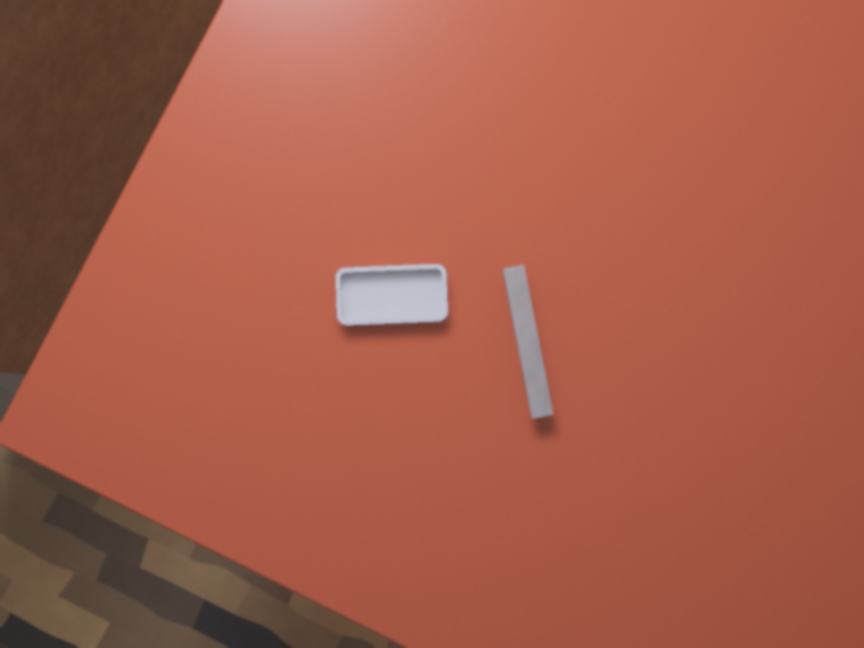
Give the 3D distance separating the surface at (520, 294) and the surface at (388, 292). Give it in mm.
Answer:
134 mm
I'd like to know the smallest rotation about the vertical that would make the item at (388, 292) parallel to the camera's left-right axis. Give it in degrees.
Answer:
2°
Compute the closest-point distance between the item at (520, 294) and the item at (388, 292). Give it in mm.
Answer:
58 mm
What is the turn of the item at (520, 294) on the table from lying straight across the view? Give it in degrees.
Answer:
79°
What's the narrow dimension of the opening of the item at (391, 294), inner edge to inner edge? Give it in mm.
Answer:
49 mm
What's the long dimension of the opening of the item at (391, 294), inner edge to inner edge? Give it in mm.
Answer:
103 mm
